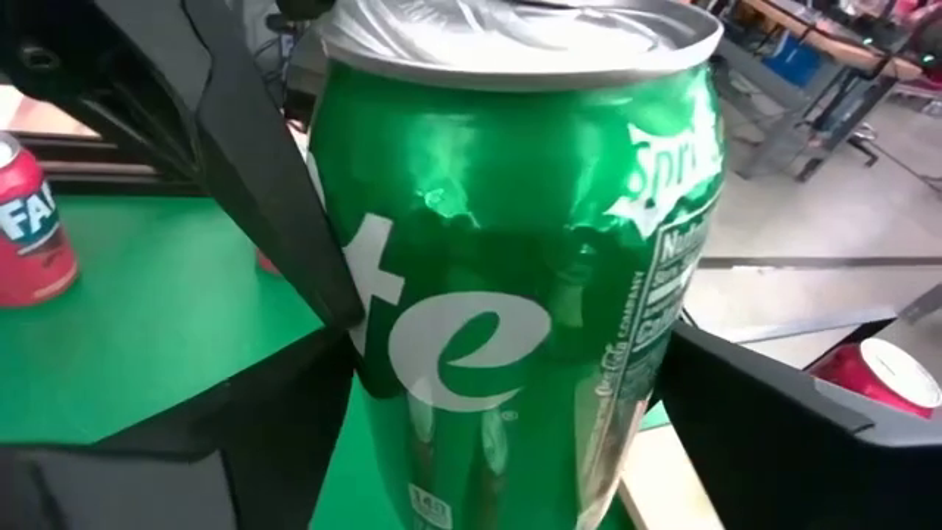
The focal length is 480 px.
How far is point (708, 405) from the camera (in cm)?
8.6
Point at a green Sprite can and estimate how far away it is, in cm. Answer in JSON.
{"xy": [518, 134], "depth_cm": 6.3}
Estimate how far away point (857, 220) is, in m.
2.891
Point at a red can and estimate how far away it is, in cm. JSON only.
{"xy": [37, 256], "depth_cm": 33.7}
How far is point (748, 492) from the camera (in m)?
0.076
